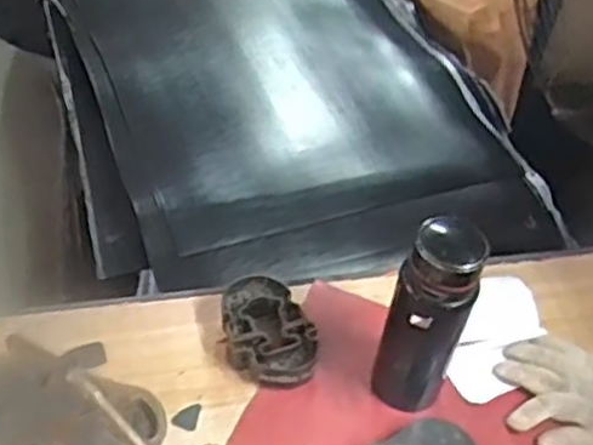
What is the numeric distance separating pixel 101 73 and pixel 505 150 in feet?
2.249

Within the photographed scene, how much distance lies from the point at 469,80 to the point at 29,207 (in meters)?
0.829

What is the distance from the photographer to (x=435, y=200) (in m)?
1.238

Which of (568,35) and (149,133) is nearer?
(149,133)

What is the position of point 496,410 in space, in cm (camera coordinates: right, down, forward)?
(21.8, 20.5, 92.3)

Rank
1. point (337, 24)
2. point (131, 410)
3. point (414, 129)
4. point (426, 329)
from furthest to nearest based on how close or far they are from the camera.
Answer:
1. point (337, 24)
2. point (414, 129)
3. point (131, 410)
4. point (426, 329)

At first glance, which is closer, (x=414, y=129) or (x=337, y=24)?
(x=414, y=129)

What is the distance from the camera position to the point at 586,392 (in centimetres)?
93.6

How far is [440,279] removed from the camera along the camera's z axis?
0.737 metres

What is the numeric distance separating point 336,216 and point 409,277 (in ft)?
1.583

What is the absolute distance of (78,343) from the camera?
0.913 metres

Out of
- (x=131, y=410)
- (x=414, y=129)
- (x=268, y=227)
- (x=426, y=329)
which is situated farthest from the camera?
(x=414, y=129)

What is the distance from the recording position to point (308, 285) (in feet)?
3.267

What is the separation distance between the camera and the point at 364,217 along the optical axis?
4.055ft

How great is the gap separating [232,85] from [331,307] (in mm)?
584

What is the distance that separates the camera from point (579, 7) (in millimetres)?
1900

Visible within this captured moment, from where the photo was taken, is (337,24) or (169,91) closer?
(169,91)

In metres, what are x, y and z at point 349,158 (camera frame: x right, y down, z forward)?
(0.082, -0.099, 1.296)

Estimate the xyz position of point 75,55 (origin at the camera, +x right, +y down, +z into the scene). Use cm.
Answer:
(-39.3, -29.8, 149.6)

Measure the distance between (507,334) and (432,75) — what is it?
68.1cm

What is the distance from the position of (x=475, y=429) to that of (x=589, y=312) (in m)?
0.249

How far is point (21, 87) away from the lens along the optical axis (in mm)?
1793

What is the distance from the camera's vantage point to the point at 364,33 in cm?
160.3
